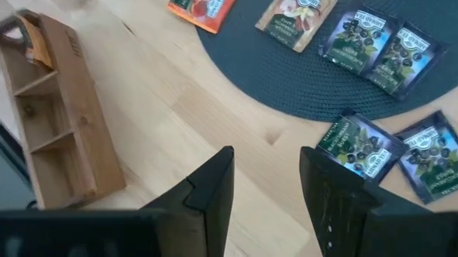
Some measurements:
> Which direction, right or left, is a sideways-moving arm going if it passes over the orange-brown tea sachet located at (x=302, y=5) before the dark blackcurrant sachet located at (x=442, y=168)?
right
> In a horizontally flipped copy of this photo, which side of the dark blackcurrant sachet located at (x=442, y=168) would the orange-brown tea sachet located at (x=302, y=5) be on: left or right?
right
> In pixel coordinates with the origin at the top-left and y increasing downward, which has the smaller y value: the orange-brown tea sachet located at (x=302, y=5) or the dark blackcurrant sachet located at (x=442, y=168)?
the orange-brown tea sachet
